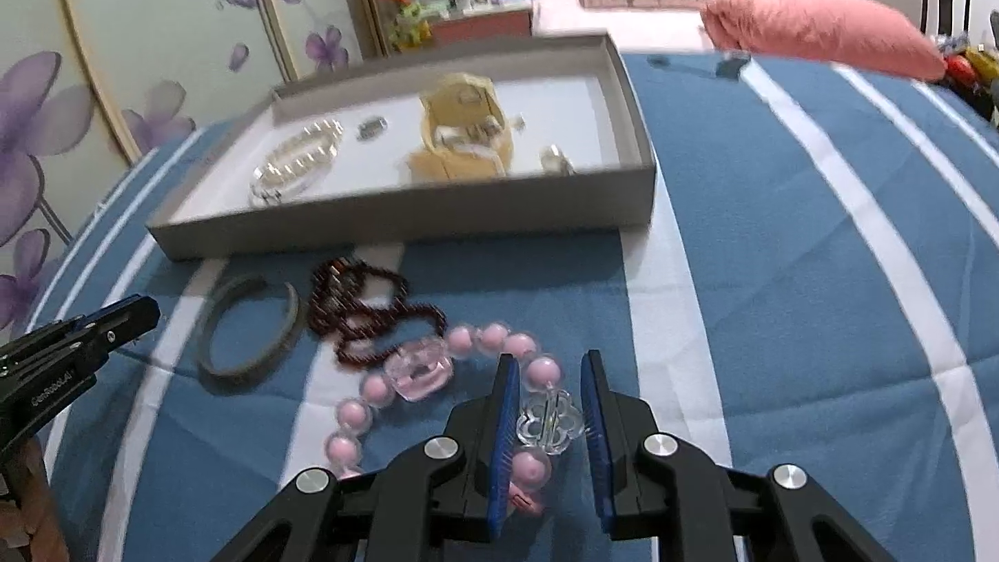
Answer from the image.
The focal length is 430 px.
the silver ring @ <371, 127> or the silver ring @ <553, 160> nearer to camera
the silver ring @ <553, 160>
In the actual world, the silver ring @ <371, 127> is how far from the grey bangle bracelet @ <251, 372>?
around 205 mm
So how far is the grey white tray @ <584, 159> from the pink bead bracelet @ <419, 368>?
around 149 mm
